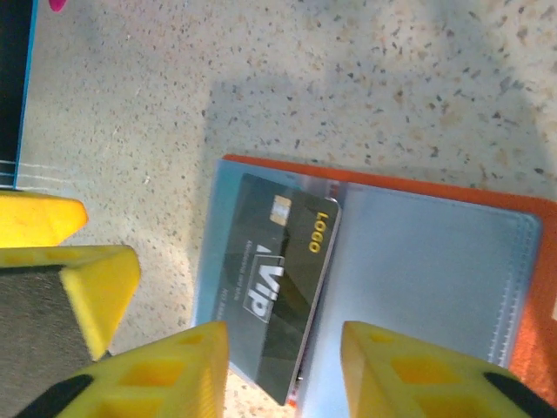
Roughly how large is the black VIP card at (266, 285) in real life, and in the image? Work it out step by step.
Physical span ≈ 8.5 cm
Edges: (244, 374), (292, 188)
Apparent span = √((292 − 244)² + (374 − 188)²) = 192 px
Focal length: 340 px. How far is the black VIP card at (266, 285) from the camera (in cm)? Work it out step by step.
Depth = focal length × physical span / apparent span = 340 × 8.5 / 192 = 15.1 cm
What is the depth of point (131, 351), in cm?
7.3
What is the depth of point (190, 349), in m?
0.074
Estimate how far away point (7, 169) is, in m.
0.494
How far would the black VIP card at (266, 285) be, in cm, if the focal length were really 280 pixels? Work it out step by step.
Depth = focal length × physical span / apparent span = 280 × 8.5 / 192 = 12.4 cm
